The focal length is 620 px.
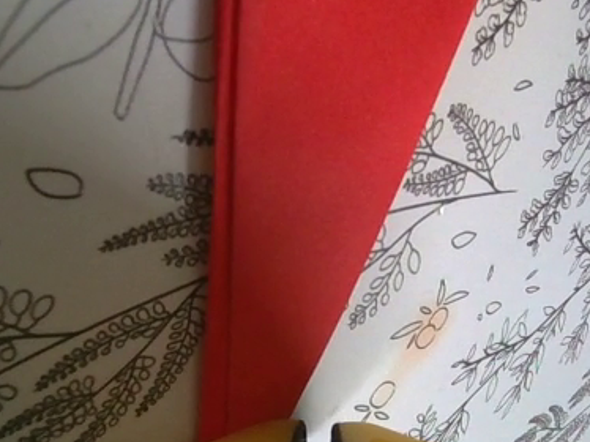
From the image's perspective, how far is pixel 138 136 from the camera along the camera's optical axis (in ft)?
0.20

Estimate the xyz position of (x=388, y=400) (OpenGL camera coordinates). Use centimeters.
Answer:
(1.7, -3.2, -11.0)

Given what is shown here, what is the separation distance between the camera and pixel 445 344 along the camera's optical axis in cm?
11.6

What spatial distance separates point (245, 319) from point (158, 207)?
0.02 metres

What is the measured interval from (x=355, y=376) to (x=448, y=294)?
0.077 ft

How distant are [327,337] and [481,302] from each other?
0.04 metres

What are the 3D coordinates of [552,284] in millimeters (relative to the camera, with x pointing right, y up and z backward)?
(58, -14, -136)

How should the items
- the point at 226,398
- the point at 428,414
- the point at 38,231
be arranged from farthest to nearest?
the point at 428,414 → the point at 226,398 → the point at 38,231

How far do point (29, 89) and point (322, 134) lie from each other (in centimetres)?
3.3

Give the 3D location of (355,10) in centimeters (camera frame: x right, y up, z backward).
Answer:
(0.7, 2.4, -7.0)

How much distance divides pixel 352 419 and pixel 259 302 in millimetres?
38

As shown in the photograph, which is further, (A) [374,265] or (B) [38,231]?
(A) [374,265]

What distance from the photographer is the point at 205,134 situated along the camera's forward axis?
6.7 cm

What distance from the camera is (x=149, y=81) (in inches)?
2.39

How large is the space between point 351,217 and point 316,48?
0.02 m

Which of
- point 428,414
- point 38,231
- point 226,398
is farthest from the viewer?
point 428,414

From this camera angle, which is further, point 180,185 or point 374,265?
point 374,265

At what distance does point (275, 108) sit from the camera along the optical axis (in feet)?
0.23

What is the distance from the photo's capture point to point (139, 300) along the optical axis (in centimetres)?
6.9

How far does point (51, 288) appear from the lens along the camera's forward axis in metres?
0.06

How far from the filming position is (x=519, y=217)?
0.379 feet

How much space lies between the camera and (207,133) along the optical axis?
0.219 feet

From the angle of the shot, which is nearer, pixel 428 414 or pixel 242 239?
pixel 242 239
